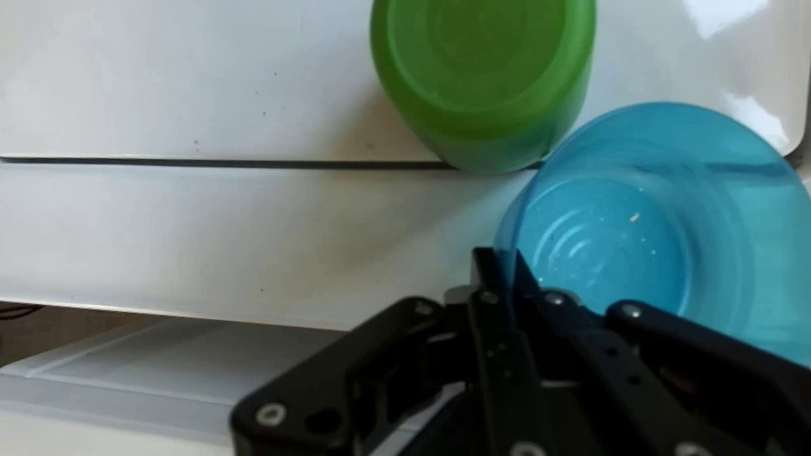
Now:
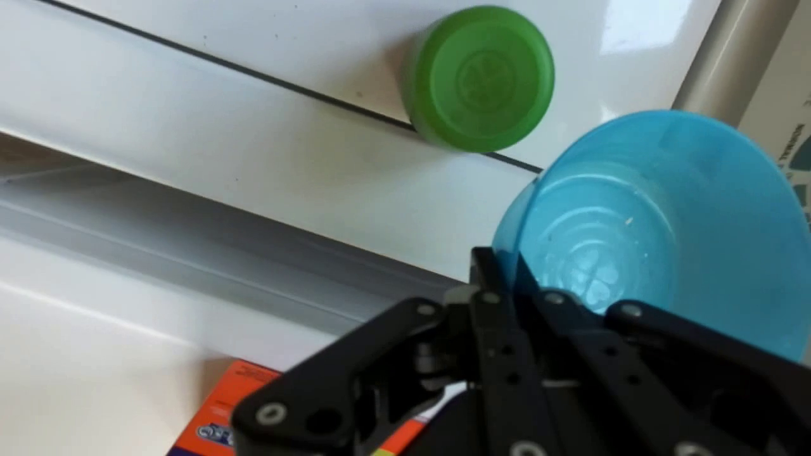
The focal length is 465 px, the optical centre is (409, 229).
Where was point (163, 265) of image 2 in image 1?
[214, 413]
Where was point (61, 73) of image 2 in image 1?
[76, 227]
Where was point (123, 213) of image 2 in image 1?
[186, 360]
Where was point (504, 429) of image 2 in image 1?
on the gripper
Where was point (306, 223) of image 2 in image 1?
[350, 322]
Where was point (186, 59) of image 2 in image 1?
[183, 172]
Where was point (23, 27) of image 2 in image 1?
[41, 193]
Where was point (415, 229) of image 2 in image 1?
hidden
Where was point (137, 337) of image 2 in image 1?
out of view
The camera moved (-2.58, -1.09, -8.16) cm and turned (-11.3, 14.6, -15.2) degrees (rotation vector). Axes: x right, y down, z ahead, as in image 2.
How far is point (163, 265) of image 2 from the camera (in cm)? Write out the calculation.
Match in image 1: (214, 413)
Lens distortion: small
With the camera's turn undone = (214, 413) rotated by (11.3, -14.6, 15.2) degrees = (33, 256)
Shift in x = 33 - 163 = -130 px
Pixels from centre = 33 - 409 = -376 px
Depth = (focal length * move right - pixels from centre * move ahead) / shift = (465 * (-2.58) - (-376) * (-8.16)) / (-130) = (-1199.7 - 3068.16) / (-130) = -4267.86 / (-130) = 32.8 cm
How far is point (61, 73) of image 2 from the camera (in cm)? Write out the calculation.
Match in image 1: (76, 227)
Lens distortion: small
With the camera's turn undone = (76, 227) rotated by (11.3, -14.6, 15.2) degrees = (-140, -16)
Shift in x = -140 - 61 = -201 px
Pixels from centre = -140 - 409 = -549 px
Depth = (focal length * move right - pixels from centre * move ahead) / shift = (465 * (-2.58) - (-549) * (-8.16)) / (-201) = (-1199.7 - 4479.84) / (-201) = -5679.54 / (-201) = 28.3 cm
